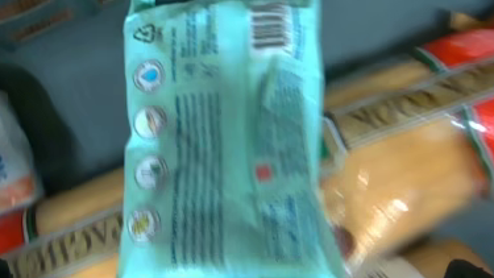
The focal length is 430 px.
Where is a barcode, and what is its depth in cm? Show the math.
Position in the image: (269, 13)
Opposite edges: (252, 28), (290, 28)
Span in the image = 290 - 252 = 38 px
Real span: about 1.4 cm
Depth = focal length * real span / span in the image = 430 * 1.4 / 38 = 15.8 cm
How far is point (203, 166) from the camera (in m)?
0.150
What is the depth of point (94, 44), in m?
0.190
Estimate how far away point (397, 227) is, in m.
0.174
